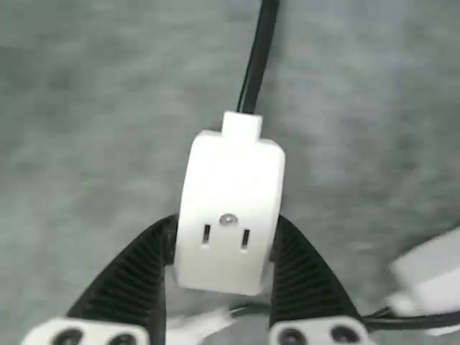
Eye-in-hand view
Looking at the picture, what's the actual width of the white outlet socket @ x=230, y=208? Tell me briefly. To fit around the white outlet socket @ x=230, y=208, the fingers should spread 0.032 meters.
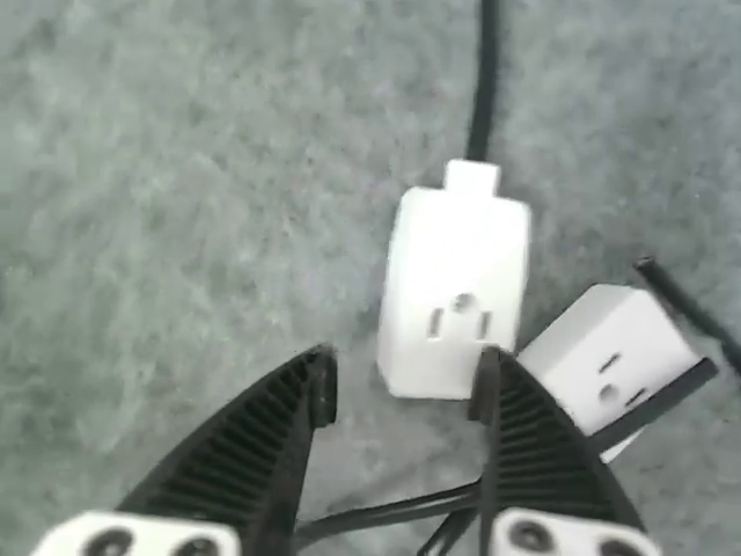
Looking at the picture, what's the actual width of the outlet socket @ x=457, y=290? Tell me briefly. To fit around the outlet socket @ x=457, y=290, the fingers should spread 0.034 meters.
